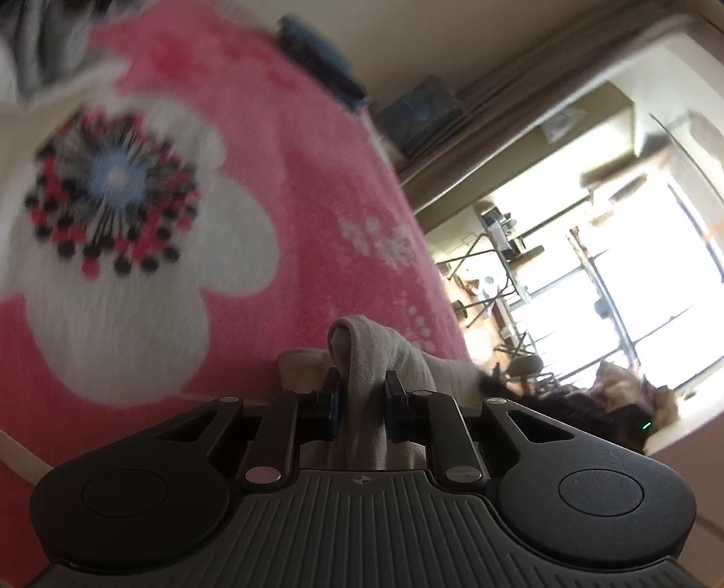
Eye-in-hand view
dist the beige garment located at (385, 358) to point (144, 214), in centimetres? Reply in plain English.
About 17.1 cm, straight-line.
So which is further, the beige garment located at (385, 358) or point (144, 214)? Reply in plain English.
Probably point (144, 214).
Tell me the distance from the camera to point (406, 42). Measure in centimetres. Reply in plain English.
About 126.5 cm from the camera.
Please report the distance between the lens and point (221, 158). Measure in centimetres. Reply in plain English.
Looks like 26.0 cm.
